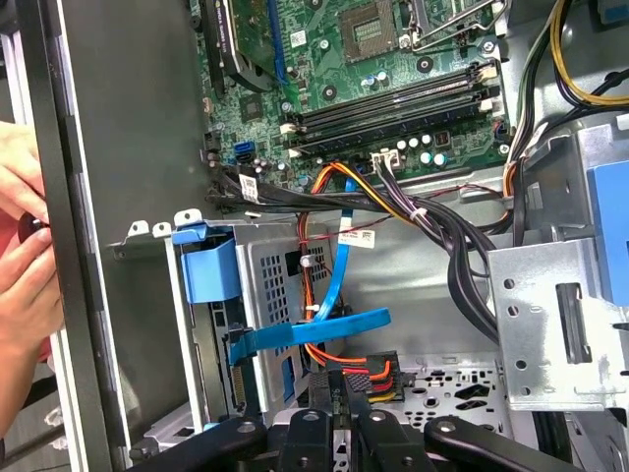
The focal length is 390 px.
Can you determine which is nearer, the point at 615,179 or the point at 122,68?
the point at 615,179

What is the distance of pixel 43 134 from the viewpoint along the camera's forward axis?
8.36 inches

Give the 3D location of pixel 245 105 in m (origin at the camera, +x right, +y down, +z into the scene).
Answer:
(-0.059, -0.119, 0.343)

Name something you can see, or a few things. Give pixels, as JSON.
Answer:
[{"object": "flat blue cable", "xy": [314, 329]}, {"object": "black plug", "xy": [375, 364]}]

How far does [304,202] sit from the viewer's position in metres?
0.260

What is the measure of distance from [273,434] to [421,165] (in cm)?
22.9

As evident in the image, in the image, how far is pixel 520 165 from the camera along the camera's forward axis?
0.691ft

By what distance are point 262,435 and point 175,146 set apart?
259 millimetres

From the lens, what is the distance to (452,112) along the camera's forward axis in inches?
10.30

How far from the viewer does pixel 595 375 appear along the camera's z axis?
135 mm

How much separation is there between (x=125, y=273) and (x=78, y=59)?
0.410 ft

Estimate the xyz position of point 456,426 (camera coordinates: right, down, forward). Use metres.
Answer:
(0.040, 0.052, 0.108)

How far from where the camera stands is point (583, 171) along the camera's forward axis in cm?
13.5

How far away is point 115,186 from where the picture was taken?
0.767ft

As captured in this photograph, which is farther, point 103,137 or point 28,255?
point 28,255

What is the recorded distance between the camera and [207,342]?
0.676 ft

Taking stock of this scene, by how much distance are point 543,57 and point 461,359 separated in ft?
0.740

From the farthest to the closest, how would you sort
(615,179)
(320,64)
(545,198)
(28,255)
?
(28,255), (320,64), (545,198), (615,179)
